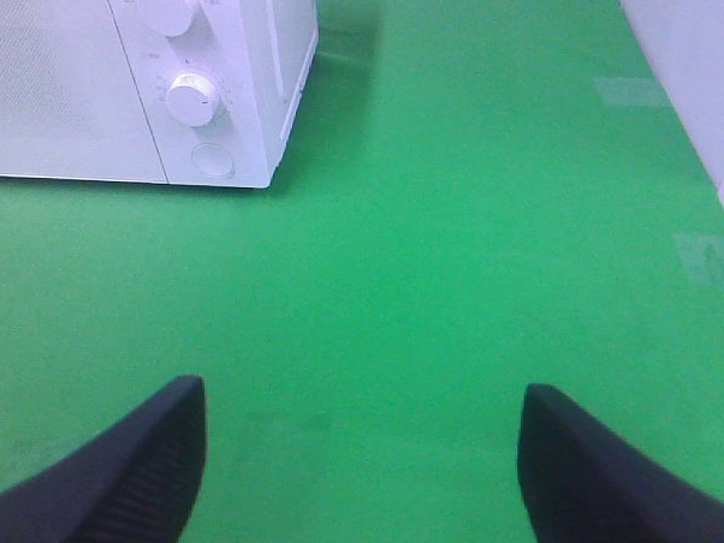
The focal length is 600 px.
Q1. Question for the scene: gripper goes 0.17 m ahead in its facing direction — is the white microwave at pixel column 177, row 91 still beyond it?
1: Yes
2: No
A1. 1

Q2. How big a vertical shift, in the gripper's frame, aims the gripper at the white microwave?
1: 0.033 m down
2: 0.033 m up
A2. 2

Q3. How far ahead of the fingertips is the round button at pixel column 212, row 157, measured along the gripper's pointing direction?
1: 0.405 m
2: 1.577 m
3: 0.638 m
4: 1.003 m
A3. 1

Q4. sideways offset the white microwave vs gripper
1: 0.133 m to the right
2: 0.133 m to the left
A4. 2

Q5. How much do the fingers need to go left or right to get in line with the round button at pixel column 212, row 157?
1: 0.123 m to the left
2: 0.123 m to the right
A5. 1

